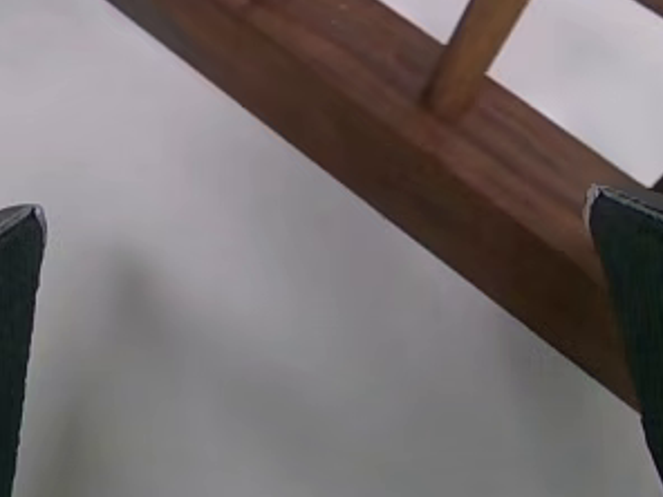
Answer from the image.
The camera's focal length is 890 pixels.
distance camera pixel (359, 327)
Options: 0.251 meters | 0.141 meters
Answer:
0.141 meters
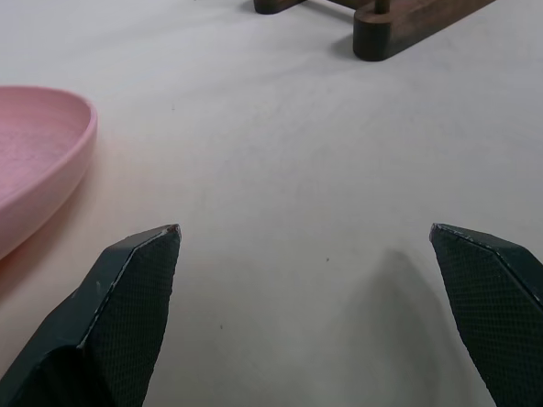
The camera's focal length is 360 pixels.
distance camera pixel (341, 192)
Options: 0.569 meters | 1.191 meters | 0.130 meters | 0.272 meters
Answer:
0.130 meters
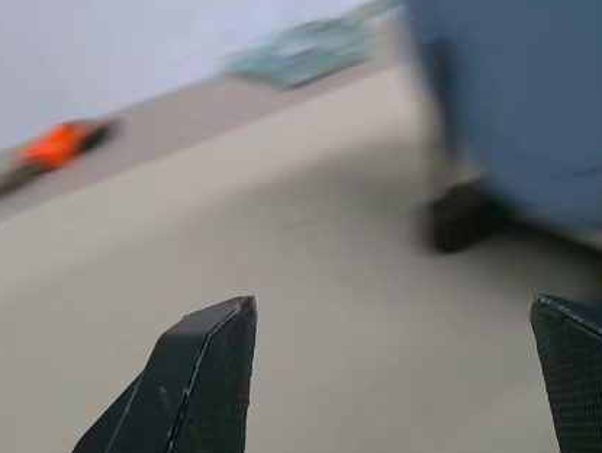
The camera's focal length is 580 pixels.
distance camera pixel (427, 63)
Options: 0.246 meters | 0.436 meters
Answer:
0.246 meters
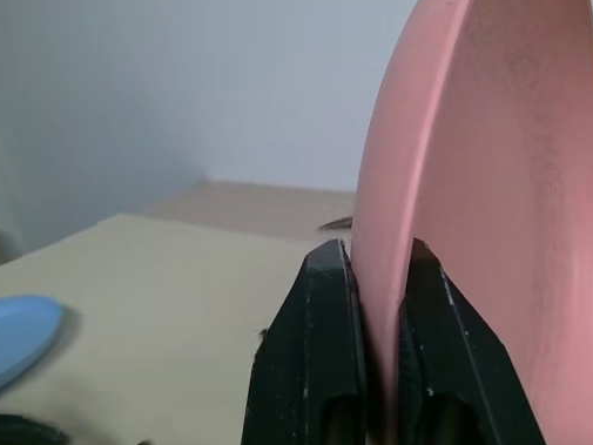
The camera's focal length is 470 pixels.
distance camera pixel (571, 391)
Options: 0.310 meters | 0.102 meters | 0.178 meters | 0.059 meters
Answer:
0.178 meters
